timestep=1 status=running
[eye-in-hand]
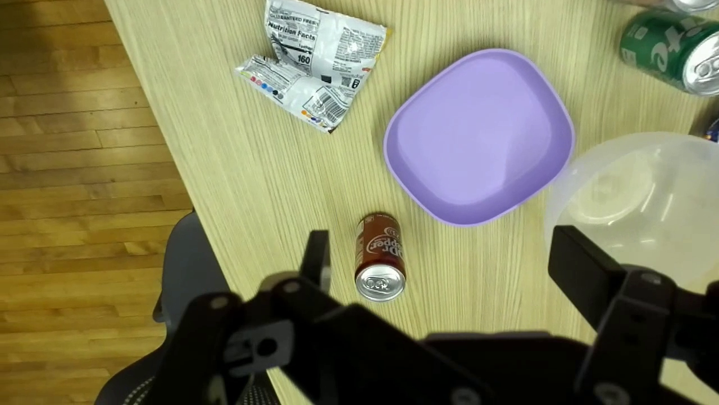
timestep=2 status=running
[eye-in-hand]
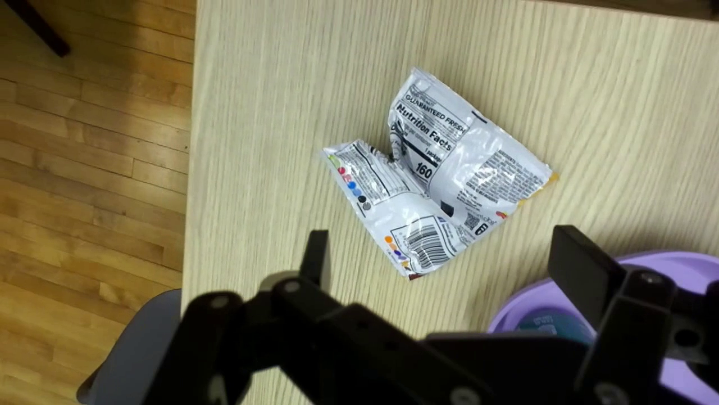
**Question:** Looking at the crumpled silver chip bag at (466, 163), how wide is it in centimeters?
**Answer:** Approximately 11.0 cm.

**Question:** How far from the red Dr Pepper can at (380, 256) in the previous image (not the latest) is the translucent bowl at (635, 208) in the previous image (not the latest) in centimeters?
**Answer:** Straight line: 33.4 cm.

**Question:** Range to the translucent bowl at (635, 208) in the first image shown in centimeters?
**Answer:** The depth is 51.4 cm.

